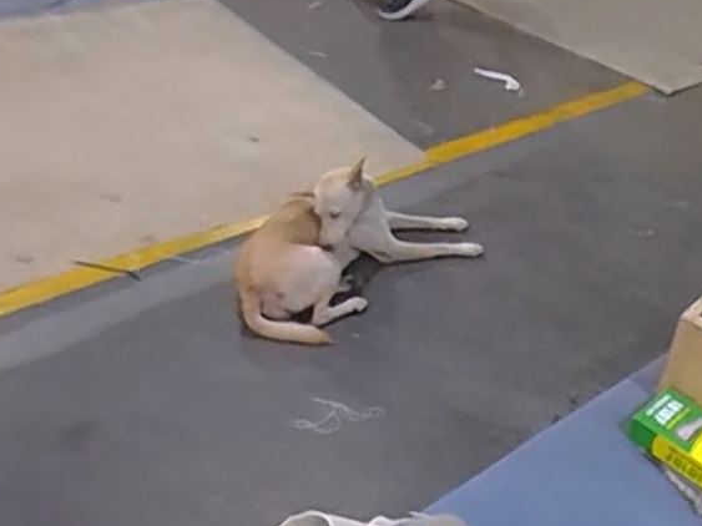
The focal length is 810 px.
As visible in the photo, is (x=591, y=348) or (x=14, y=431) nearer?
(x=14, y=431)

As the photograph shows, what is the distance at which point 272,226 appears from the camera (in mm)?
2320

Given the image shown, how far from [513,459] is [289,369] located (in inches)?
50.81

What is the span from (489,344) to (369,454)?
0.487 m

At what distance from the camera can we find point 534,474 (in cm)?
86.4

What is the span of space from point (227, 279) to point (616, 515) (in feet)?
5.561

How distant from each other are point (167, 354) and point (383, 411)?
0.598m

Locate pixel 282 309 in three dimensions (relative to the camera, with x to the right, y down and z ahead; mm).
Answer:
(-183, 128, 2224)

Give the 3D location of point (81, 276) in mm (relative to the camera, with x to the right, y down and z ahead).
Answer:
(-778, 40, 2439)

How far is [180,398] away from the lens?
2060mm

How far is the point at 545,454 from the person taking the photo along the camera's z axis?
864 mm

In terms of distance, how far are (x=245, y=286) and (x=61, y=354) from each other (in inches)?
19.55

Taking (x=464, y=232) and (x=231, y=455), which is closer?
(x=231, y=455)

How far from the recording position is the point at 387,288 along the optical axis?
2377mm

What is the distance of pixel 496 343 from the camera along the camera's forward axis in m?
2.227

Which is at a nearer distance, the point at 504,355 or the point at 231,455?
the point at 231,455

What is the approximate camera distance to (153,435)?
1.981m

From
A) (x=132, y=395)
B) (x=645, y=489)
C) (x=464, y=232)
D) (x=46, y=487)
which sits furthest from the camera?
(x=464, y=232)

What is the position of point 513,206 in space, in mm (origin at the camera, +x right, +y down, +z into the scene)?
(539, -188, 2657)

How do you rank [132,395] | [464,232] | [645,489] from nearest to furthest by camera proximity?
[645,489], [132,395], [464,232]

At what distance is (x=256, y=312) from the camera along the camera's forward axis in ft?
7.301

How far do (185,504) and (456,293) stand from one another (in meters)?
0.965

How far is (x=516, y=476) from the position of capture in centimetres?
86.8
